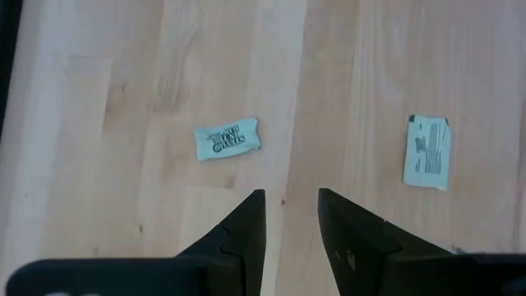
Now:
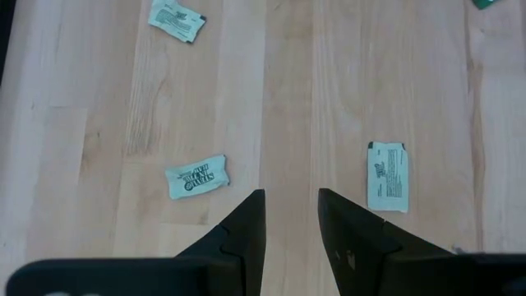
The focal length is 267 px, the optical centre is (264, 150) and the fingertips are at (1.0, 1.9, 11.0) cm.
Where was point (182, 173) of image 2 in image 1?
[211, 134]
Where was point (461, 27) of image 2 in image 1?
out of view
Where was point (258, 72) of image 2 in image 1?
[298, 32]
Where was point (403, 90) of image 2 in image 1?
[453, 62]
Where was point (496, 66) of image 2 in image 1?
out of view
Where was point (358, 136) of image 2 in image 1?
[400, 107]
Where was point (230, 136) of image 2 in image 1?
[264, 98]
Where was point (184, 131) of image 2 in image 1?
[215, 91]
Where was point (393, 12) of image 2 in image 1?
out of view
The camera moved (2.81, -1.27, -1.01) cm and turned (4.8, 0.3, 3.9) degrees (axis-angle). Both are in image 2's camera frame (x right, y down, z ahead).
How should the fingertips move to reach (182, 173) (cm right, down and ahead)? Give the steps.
Match in image 1: (211, 134)
Lens distortion: small
With the camera's turn undone = (211, 134) rotated by (-4.8, -0.3, -3.9) degrees = (209, 160)
Parallax in x = 209 - 182 = 27 px
Pixels from centre = 209 - 264 = -55 px
Depth = (focal length * move right - pixels from centre * move ahead) / parallax = (267 * 2.81 - (-55) * (-1.01)) / 27 = (750.27 - 55.55) / 27 = 694.72 / 27 = 25.7 cm
Right of the camera = (x - centre x) * depth / focal length = (182 - 264) * 25.7 / 267 = -7.9 cm
Down from the camera = (y - centre y) * depth / focal length = (173 - 150) * 25.7 / 267 = 2.2 cm
From the fingertips = (right, down, depth) - fingertips = (-7.9, 2.2, 25.7) - (1.0, 1.9, 11.0) = (-8.9, 0.3, 14.7) cm
Between the fingers? no
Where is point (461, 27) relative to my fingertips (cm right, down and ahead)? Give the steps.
Match in image 1: out of view, so can't triangulate
Depth by eye ~ 24.1 cm
Right of the camera ~ 18.0 cm
Down from the camera ~ -11.3 cm
From the fingertips = (right, down, depth) - fingertips = (18.0, -11.3, 24.1) - (1.0, 1.9, 11.0) = (17.0, -13.2, 13.1) cm
Between the fingers? no
